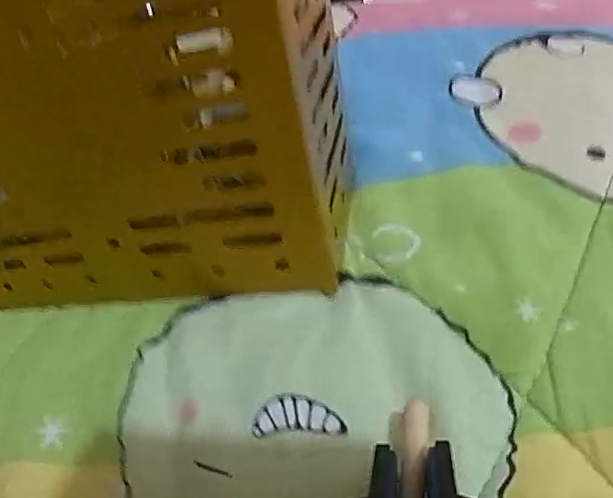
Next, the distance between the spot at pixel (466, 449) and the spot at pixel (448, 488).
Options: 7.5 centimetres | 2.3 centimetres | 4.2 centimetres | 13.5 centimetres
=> 4.2 centimetres
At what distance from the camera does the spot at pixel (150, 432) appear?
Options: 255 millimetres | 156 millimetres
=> 156 millimetres
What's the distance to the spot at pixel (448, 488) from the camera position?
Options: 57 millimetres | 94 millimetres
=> 94 millimetres
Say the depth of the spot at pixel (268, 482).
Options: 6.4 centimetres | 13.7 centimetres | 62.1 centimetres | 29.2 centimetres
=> 13.7 centimetres
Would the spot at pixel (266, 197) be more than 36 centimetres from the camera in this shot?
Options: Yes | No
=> No
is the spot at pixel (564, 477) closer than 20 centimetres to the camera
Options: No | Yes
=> Yes
